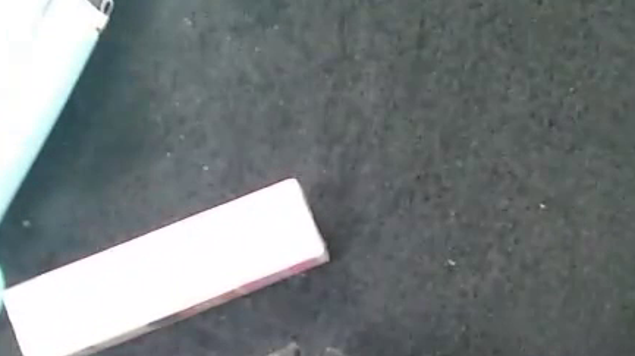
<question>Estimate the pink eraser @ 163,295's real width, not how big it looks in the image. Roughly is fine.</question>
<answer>Roughly 22 millimetres.</answer>
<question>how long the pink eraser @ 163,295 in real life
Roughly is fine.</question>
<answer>I'd guess 75 millimetres.</answer>
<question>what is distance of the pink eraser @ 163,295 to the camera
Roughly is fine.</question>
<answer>156 millimetres or so.</answer>
